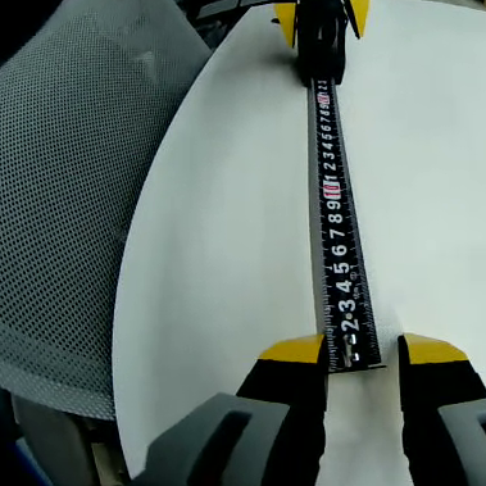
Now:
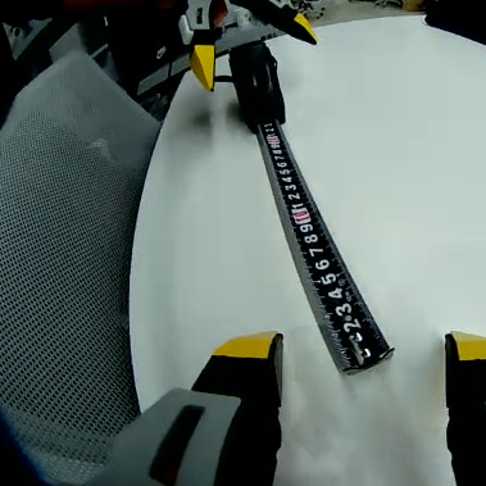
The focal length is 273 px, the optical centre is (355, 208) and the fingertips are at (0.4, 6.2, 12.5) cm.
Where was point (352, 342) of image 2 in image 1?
[345, 343]
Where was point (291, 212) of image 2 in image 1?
[322, 183]
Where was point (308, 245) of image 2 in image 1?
[330, 225]
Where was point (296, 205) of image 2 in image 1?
[330, 177]
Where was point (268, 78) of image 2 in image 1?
[335, 34]
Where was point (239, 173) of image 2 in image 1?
[278, 124]
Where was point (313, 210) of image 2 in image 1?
[346, 188]
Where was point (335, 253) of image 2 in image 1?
[356, 241]
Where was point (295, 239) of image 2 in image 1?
[319, 213]
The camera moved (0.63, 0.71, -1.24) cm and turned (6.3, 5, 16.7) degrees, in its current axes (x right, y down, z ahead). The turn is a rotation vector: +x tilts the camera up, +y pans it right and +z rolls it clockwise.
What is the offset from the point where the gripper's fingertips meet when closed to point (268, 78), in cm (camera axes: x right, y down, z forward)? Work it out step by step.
Match in image 1: (335, 34)
Lens distortion: too large to triangulate
Depth ≈ 23.4 cm
Right of the camera ≈ -8.4 cm
Down from the camera ≈ -12.6 cm
From the fingertips = (right, down, depth) - fingertips = (-8.4, -12.6, 23.4) - (0.4, 6.2, 12.5) = (-8.8, -18.8, 10.9) cm
Would the fingertips close on that exact spot? no
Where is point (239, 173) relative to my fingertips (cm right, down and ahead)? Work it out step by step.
Match in image 1: (278, 124)
Lens distortion: small
Without the rotation = (278, 124) rotated by (-6.3, -5, -16.7) degrees = (237, 182)
Shift in y = 182 - 173 = 9 px, too small to triangulate
Depth ≈ 22.6 cm
Right of the camera ≈ -10.3 cm
Down from the camera ≈ -3.1 cm
From the fingertips = (right, down, depth) - fingertips = (-10.3, -3.1, 22.6) - (0.4, 6.2, 12.5) = (-10.7, -9.3, 10.1) cm
Would the fingertips close on that exact spot? no
